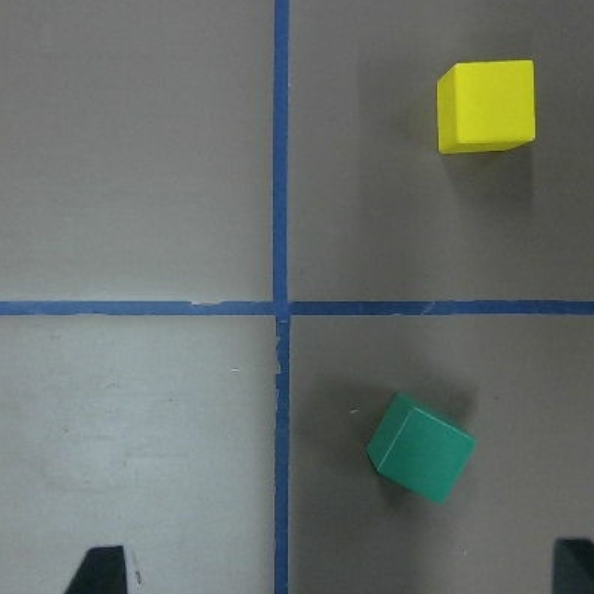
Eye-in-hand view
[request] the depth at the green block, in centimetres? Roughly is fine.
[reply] The green block sits about 45 cm away.
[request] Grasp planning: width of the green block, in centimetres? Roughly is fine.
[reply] Around 6 cm across.
